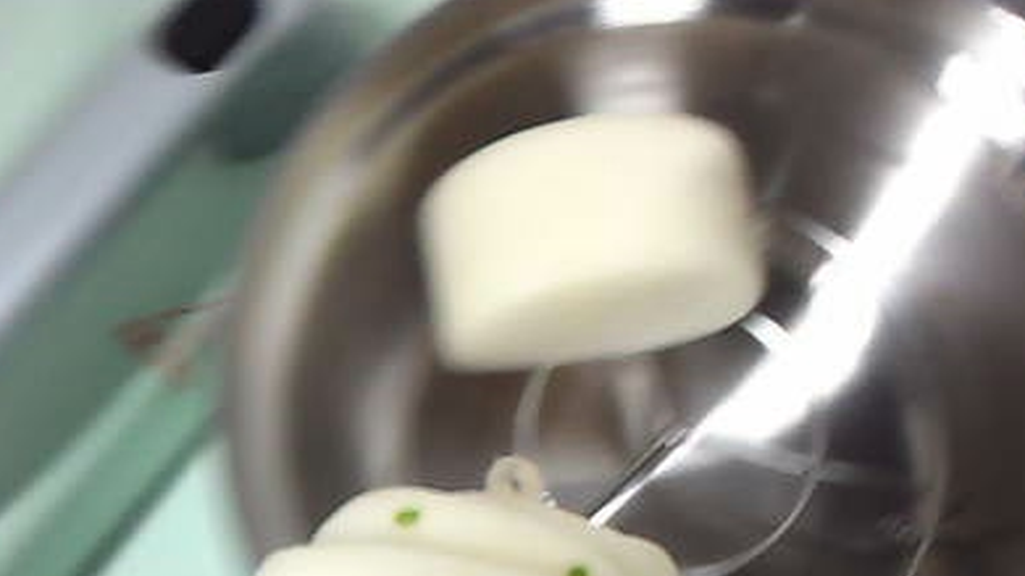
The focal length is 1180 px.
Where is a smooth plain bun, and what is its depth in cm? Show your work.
Position in the image: (592, 232)
Edge pixels: (424, 263), (757, 215)
Apparent size = sqrt((757 - 424)**2 + (263 - 215)**2) = 336 px
Physical size ~ 6.3 cm
Distance = focal length * physical size / apparent size = 1180 * 6.3 / 336 = 22.1 cm
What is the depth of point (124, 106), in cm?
22.1
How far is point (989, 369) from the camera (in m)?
0.222
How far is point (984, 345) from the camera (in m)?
0.222
